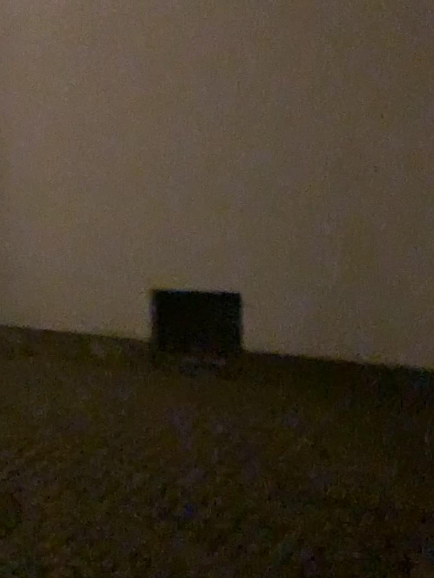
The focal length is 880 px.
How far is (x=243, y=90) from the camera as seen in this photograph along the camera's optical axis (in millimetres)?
4899

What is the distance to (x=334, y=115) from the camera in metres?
4.71

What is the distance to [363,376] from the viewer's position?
4.83m

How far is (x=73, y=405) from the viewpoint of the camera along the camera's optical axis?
4.74 m

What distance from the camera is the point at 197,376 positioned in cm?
499

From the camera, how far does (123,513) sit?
362cm

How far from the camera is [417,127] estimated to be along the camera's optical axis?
14.9 ft

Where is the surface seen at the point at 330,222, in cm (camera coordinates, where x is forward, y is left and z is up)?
(481, -62, 36)

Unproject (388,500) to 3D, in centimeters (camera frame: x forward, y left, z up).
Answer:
(359, -69, -85)

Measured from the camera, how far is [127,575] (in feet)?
10.2

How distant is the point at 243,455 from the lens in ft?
13.4
